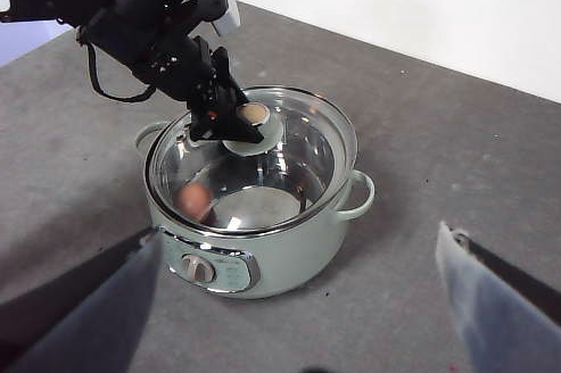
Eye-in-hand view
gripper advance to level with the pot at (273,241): 33 centimeters
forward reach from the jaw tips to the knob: 33 centimeters
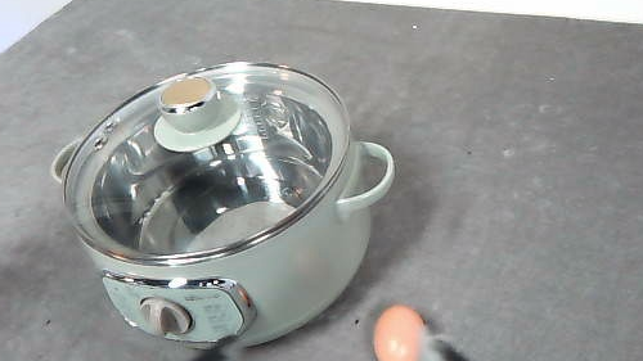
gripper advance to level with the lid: 42 centimeters
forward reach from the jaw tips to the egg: 28 centimeters
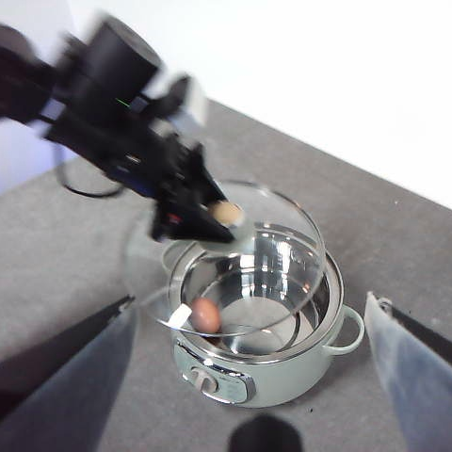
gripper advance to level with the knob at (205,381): 29 centimeters
